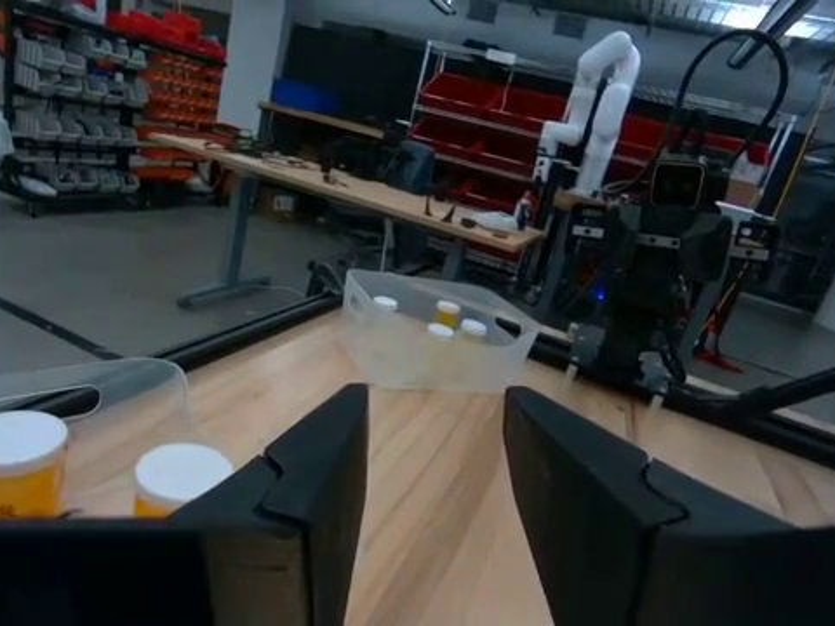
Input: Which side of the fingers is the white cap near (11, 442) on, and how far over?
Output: Left 7.2 inches.
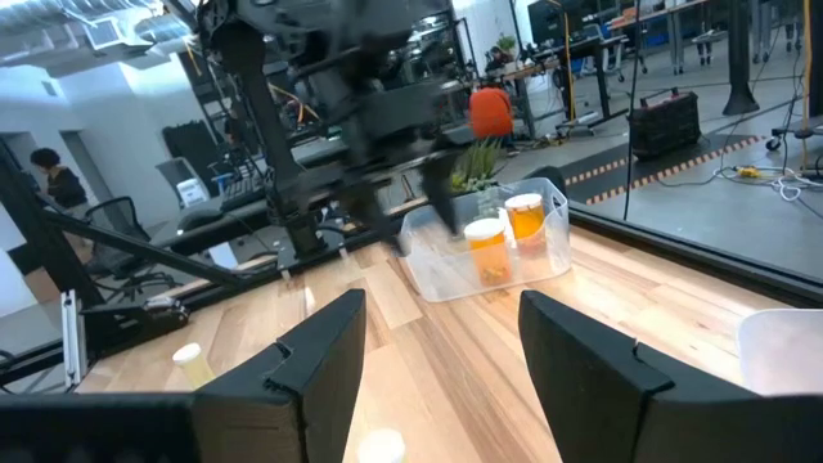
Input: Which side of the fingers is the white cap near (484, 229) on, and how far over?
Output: Right 3.0 inches.
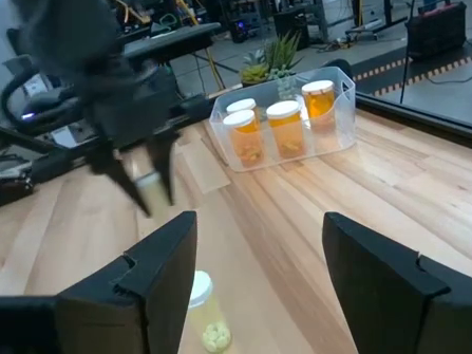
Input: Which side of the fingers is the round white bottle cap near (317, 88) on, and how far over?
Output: Right 4.5 inches.
